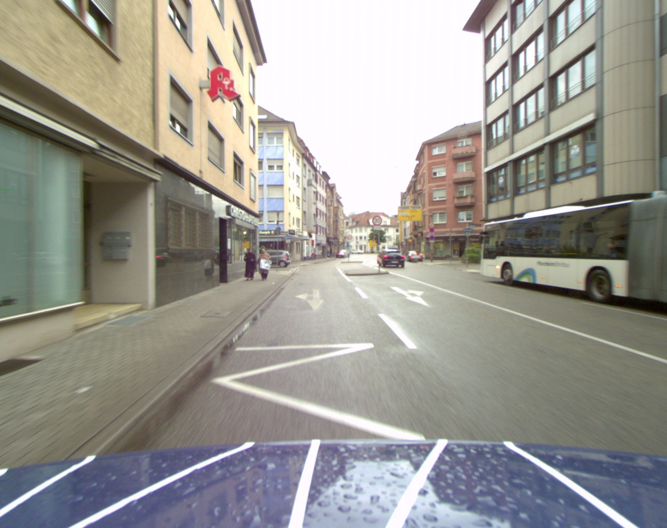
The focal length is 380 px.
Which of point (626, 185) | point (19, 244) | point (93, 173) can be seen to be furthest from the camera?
point (626, 185)

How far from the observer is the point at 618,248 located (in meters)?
10.4

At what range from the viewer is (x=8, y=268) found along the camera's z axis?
15.8 ft

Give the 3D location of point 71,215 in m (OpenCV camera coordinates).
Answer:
(-4.37, -0.81, 6.00)

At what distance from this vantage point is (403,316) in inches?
362

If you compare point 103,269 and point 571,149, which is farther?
point 571,149

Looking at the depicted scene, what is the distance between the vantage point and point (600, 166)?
52.2ft

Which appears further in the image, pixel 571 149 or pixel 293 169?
pixel 293 169

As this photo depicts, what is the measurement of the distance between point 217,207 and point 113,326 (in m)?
7.95

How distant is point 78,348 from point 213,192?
28.2 ft

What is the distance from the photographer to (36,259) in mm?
5409

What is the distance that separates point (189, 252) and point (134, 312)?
329 centimetres

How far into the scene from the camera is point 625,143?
15.0 m

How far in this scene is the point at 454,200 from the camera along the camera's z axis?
51.1 meters

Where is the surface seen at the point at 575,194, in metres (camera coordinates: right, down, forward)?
(10.92, -3.18, 17.56)

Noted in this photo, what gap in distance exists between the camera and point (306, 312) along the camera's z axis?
10001 millimetres

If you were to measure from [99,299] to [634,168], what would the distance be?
61.3 ft

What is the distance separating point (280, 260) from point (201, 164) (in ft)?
69.8

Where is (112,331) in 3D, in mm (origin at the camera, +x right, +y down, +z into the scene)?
(-4354, 1308, 7173)

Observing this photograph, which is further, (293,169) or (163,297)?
(293,169)

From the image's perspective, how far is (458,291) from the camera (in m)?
13.9

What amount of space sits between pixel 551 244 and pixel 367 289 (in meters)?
6.55

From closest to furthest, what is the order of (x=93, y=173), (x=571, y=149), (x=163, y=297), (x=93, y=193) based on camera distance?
(x=93, y=173) → (x=93, y=193) → (x=163, y=297) → (x=571, y=149)
